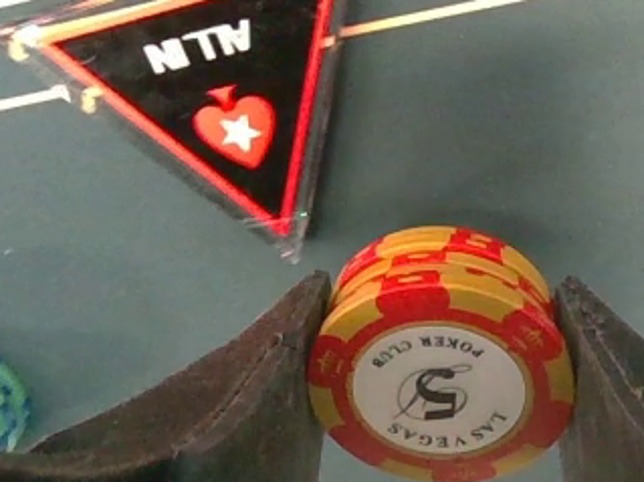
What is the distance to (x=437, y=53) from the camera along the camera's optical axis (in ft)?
0.478

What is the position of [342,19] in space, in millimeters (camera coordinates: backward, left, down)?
(-140, -4, -39)

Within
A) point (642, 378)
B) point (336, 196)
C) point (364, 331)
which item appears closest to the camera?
point (642, 378)

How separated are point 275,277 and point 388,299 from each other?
0.065 m

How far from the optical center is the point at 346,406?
13.1 centimetres

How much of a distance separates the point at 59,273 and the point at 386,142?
83mm

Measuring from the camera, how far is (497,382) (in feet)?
0.404

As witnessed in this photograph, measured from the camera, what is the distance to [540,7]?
0.137m

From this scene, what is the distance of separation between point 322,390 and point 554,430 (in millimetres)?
38

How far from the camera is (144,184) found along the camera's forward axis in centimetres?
17.4

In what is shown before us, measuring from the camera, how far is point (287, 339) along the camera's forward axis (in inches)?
4.51

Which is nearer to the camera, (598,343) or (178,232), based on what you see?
(598,343)

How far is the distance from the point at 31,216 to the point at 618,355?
0.433 feet

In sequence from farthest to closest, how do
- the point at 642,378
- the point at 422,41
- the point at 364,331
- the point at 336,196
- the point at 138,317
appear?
the point at 138,317 > the point at 336,196 > the point at 422,41 > the point at 364,331 > the point at 642,378

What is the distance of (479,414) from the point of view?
0.126 metres

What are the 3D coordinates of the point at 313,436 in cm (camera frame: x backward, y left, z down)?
(-13.1, 0.1, 3.1)

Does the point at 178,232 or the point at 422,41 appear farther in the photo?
the point at 178,232

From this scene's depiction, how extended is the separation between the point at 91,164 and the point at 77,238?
0.066ft

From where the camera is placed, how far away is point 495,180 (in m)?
0.158

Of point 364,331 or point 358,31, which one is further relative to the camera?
point 358,31

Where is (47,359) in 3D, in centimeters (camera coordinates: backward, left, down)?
(-20.7, 6.6, 2.9)

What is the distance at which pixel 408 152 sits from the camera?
158 mm

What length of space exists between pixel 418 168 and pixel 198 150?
0.043 m
